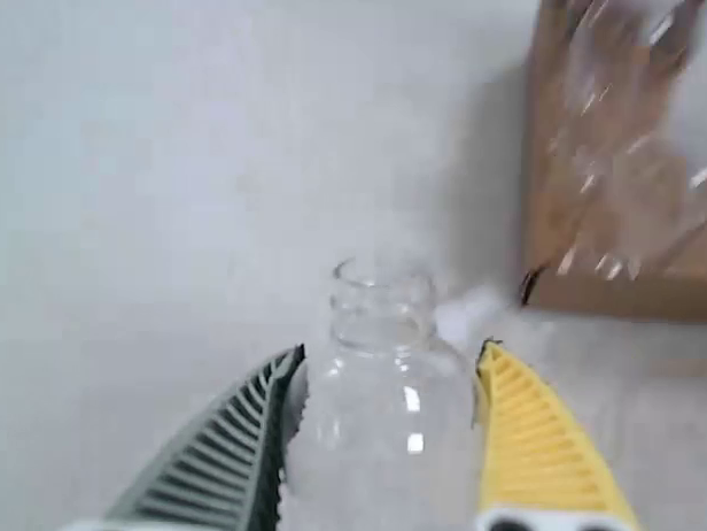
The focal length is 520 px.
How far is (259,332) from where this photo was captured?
0.845 ft

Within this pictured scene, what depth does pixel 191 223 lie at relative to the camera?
0.283 metres

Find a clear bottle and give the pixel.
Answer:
(386, 393)

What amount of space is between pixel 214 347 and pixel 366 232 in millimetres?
96

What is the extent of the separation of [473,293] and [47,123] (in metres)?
0.270

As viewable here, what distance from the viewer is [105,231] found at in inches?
11.34

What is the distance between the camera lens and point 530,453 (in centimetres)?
8.9

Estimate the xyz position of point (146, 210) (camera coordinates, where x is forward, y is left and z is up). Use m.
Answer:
(0.289, 0.115, 0.030)

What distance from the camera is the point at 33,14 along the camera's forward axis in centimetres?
34.1

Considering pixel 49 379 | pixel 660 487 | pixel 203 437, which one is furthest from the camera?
pixel 49 379

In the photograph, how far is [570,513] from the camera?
74 millimetres

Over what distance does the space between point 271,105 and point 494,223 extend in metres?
0.143

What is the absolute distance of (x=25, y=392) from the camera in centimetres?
26.3

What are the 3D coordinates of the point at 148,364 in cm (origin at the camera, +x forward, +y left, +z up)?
(25.9, 10.2, -4.9)

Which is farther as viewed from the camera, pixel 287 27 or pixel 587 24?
pixel 287 27

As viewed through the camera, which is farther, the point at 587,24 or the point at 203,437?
the point at 587,24

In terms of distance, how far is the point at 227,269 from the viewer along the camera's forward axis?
27.2cm

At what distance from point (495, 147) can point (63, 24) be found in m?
0.284
